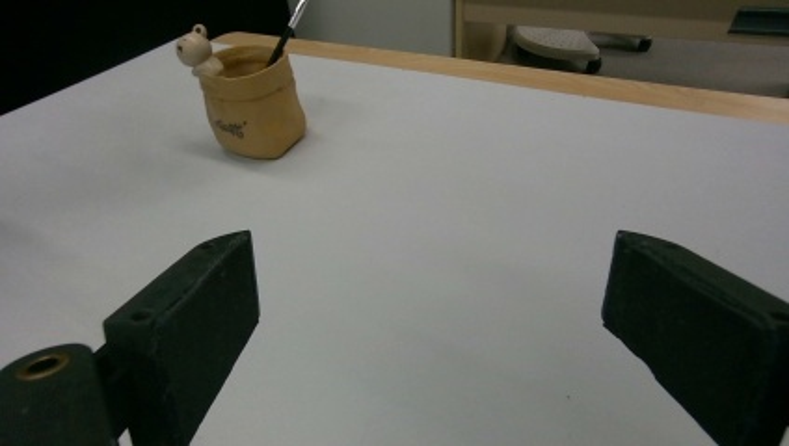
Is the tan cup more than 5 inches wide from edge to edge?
Nope.

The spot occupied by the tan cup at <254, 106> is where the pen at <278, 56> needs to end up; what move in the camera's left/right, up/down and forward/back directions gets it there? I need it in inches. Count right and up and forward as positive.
-0.6, -1.8, -0.6

